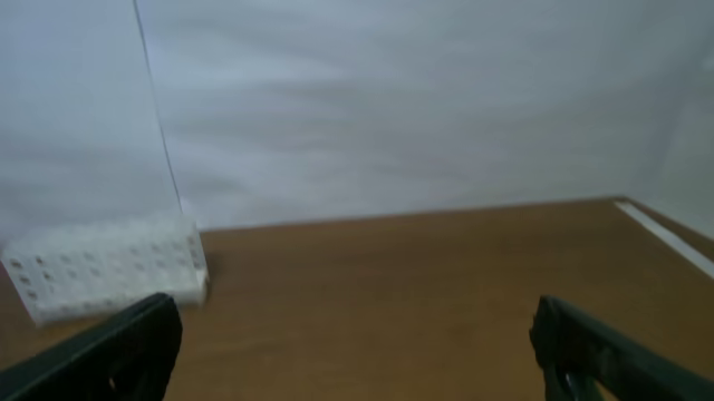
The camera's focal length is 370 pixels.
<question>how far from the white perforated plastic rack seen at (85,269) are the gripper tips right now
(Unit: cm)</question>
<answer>From the end effector fingertips to the white perforated plastic rack seen at (85,269) it is 41 cm.</answer>
